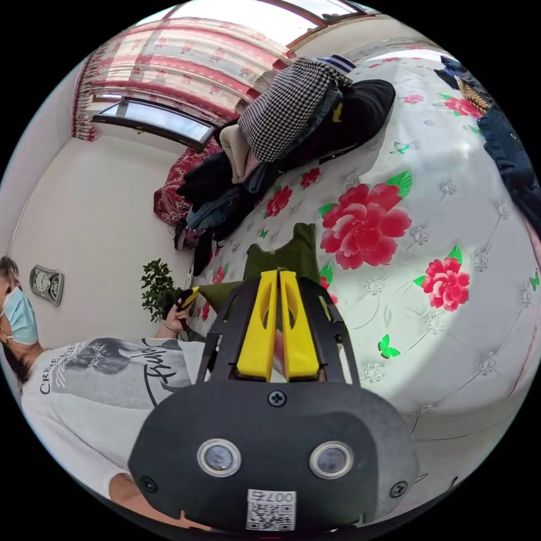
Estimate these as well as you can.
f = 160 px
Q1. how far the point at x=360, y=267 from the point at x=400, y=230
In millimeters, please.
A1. 106

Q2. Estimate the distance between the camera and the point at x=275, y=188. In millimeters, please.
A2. 669

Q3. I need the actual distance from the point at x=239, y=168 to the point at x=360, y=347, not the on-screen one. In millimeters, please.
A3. 807

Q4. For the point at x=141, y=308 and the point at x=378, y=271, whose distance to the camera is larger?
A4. point at x=141, y=308

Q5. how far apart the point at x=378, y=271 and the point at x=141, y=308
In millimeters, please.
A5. 1722

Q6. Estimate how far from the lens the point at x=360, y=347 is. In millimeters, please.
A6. 233

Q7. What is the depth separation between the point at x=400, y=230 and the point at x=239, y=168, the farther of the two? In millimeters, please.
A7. 428

